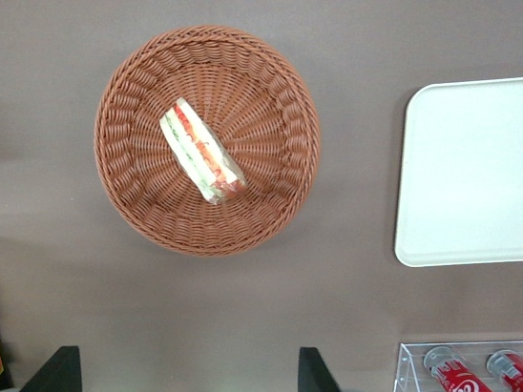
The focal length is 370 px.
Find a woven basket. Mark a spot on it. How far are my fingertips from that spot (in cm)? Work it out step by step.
Where the fingertips would meet: at (192, 352), depth ≈ 16.3 cm
Woven basket: at (240, 85), depth ≈ 49.0 cm
Ahead = object depth - fingertip depth = 49.0 - 16.3 = 32.7 cm
Right of the fingertips ≈ 3.8 cm
Down from the fingertips ≈ -25.0 cm
Distance = √(ahead² + right² + down²) = √(32.7² + 3.8² + (-25.0)²) = 41.3 cm
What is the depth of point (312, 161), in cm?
47.9
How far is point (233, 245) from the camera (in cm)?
52.4
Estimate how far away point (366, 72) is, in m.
0.492
